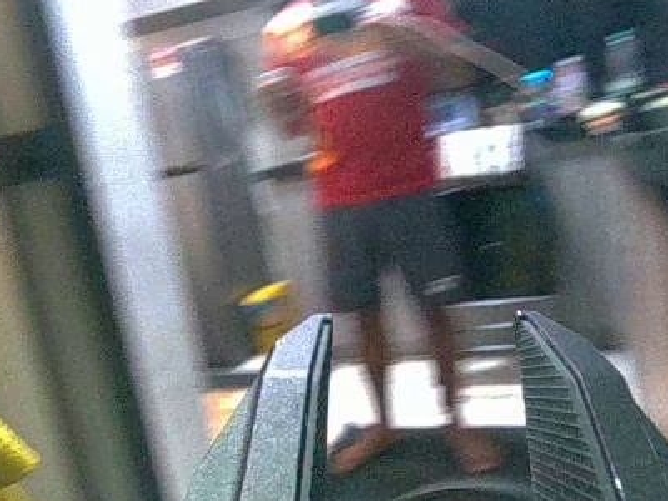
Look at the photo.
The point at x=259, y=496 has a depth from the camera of 7 centimetres.
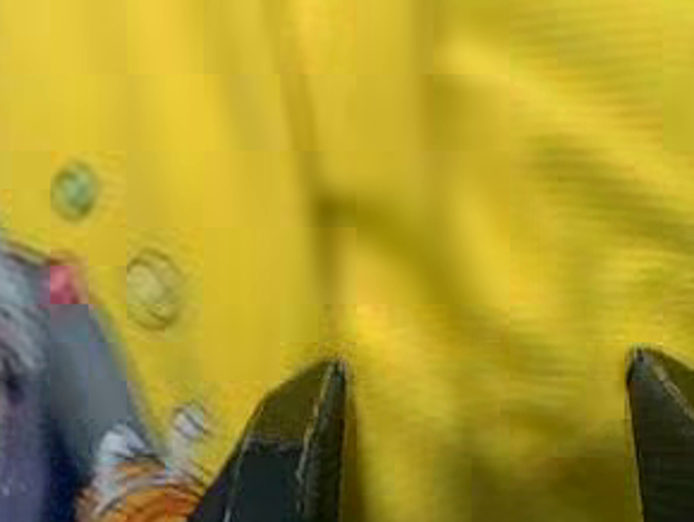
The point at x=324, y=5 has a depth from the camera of 14 centimetres.
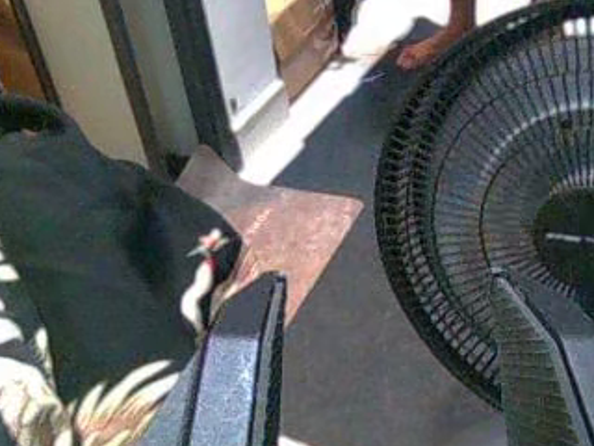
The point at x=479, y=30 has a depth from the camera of 52 centimetres.
